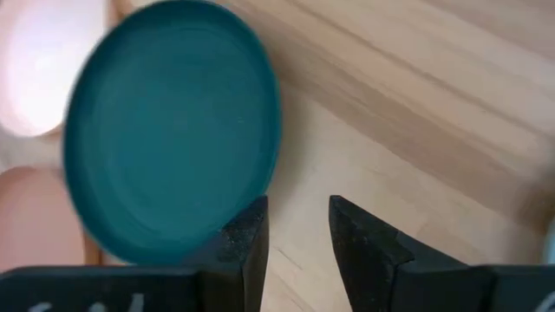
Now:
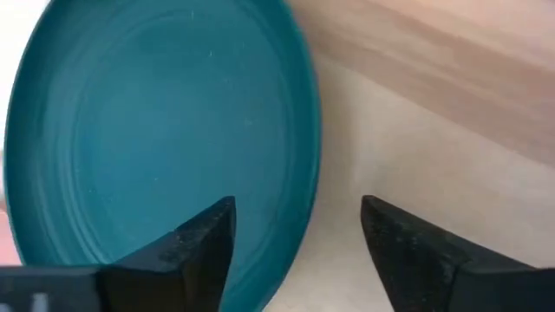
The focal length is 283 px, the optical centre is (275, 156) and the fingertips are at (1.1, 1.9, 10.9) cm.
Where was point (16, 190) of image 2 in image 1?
[72, 166]
